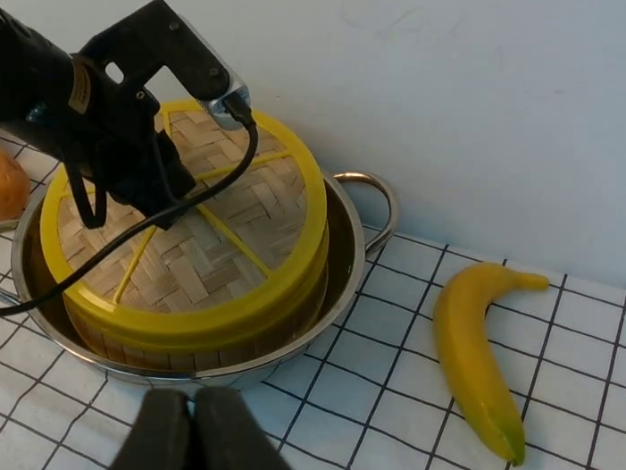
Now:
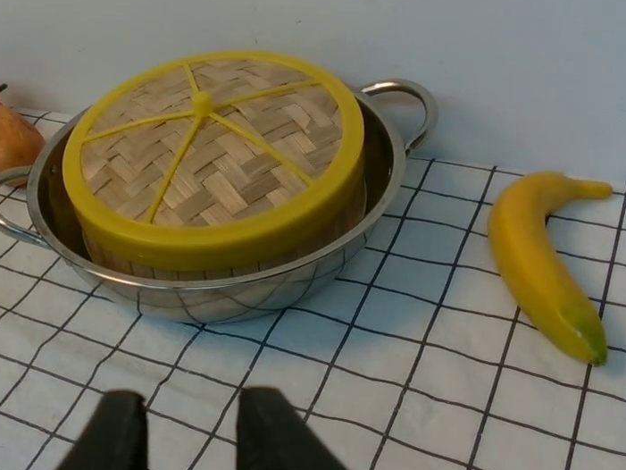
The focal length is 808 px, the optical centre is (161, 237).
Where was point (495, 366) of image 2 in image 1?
[427, 455]
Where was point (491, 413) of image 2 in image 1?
out of view
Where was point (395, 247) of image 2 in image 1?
[349, 323]
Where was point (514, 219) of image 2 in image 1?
[458, 313]
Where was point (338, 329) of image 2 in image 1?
[292, 404]
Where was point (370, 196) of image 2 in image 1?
[329, 291]
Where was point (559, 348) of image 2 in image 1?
[484, 444]
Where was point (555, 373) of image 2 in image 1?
[479, 466]
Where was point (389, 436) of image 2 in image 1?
out of view
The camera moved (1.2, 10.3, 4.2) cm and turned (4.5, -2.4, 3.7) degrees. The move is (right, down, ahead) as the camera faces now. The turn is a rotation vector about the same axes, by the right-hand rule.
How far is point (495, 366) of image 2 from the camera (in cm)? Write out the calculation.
Same point in image 1: (427, 455)
Lens distortion: small
Corrected for the turn = (427, 455) rotated by (-4.5, 2.4, -3.7) degrees = (488, 509)
Parallax in y = 509 − 366 = 143 px
Pixels from centre = 509 − 237 = 272 px
Depth = (focal length × move down − pixels from centre × move ahead) / parallax = (808 × 10.3 − 272 × 4.2) / 143 = (8322.4 − 1142.4) / 143 = 7180 / 143 = 50.2 cm
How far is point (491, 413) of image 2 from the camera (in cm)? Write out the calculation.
Same point in image 1: out of view, so can't triangulate
Depth by eye ≈ 48.3 cm
